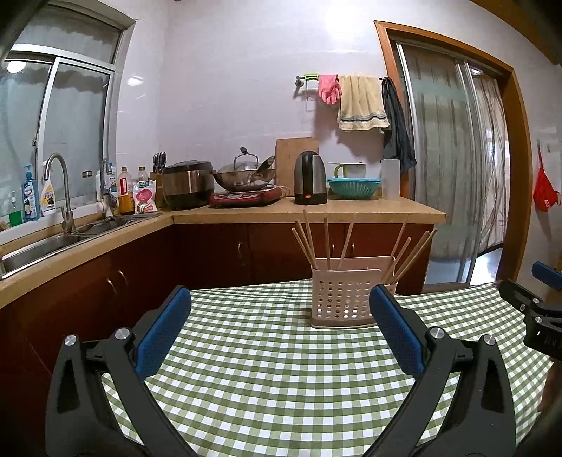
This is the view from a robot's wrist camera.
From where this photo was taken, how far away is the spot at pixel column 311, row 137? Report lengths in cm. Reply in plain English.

In camera coordinates, the spot at pixel column 311, row 137 has a depth of 121.3 cm.

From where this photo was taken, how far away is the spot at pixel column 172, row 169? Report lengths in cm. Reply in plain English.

In camera coordinates, the spot at pixel column 172, row 169 has a depth of 93.4 cm.

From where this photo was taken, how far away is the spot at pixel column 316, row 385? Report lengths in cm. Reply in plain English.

In camera coordinates, the spot at pixel column 316, row 385 has a depth of 28.6 cm.

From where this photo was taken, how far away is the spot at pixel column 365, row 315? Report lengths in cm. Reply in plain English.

In camera coordinates, the spot at pixel column 365, row 315 has a depth of 41.3 cm.

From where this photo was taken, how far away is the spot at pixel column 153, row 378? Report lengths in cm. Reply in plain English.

In camera coordinates, the spot at pixel column 153, row 378 has a depth of 27.5 cm.

